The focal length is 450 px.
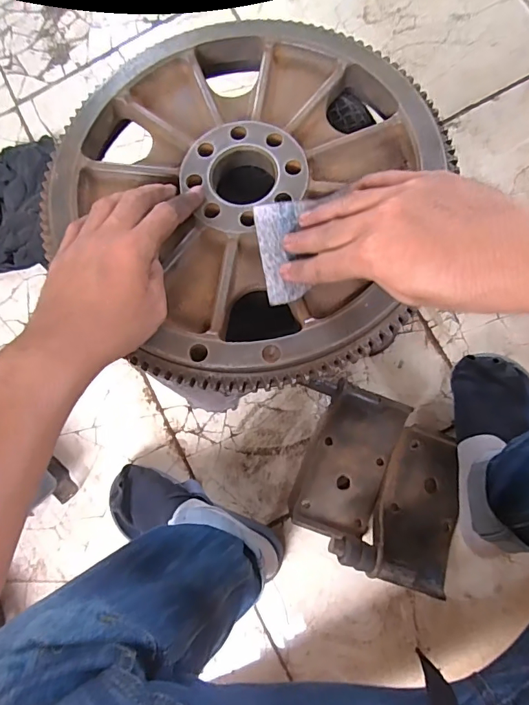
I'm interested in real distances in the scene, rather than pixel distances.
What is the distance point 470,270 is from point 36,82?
839 millimetres

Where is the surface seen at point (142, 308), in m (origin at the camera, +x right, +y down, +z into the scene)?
(-0.077, -0.028, 0.281)

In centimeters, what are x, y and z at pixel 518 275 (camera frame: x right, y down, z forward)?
(12.3, -3.7, 21.5)

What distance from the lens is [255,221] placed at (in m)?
0.325

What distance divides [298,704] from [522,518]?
0.943 feet

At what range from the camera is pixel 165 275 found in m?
0.329

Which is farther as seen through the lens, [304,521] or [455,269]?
[304,521]

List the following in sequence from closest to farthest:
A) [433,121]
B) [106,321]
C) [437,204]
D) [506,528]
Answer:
[437,204] < [106,321] < [433,121] < [506,528]

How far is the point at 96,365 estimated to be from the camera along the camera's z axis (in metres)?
0.266

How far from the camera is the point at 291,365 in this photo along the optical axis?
302 mm

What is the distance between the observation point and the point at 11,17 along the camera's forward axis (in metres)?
0.773

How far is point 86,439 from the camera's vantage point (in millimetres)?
674

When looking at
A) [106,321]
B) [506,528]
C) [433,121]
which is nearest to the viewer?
[106,321]

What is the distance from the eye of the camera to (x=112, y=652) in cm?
25.6

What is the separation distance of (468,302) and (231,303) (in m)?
0.159

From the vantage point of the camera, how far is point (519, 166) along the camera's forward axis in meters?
0.665

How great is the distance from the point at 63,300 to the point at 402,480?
0.499 m

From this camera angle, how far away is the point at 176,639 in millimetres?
300

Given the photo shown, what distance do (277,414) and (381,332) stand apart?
36.3cm

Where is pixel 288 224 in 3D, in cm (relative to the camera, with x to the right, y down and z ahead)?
(1.7, -9.4, 32.8)

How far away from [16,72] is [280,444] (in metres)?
0.770

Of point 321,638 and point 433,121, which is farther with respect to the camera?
point 321,638

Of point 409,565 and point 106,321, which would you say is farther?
point 409,565
